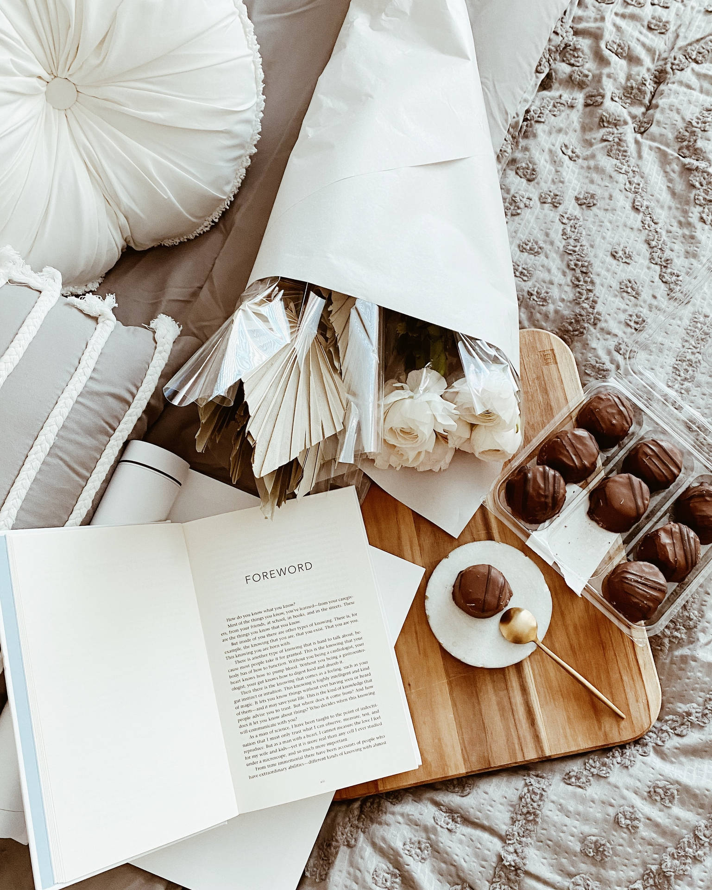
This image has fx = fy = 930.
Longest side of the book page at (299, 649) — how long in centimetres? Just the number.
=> 21.6
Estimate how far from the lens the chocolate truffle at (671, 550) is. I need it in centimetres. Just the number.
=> 73.3
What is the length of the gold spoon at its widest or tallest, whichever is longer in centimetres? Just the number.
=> 12.6
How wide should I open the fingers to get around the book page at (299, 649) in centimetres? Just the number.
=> 14.0
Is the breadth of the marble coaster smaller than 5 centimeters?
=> No.
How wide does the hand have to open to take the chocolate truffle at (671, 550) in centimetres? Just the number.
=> 4.4
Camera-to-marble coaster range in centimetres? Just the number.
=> 73.7
